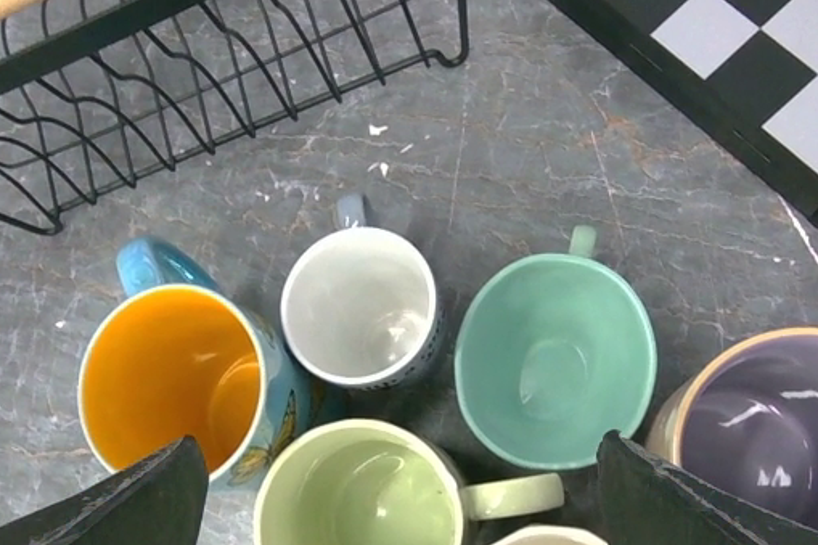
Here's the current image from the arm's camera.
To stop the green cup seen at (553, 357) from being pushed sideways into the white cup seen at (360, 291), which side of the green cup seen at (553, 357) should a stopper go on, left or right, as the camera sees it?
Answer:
left
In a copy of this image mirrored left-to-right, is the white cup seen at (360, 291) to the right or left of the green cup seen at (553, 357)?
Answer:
right
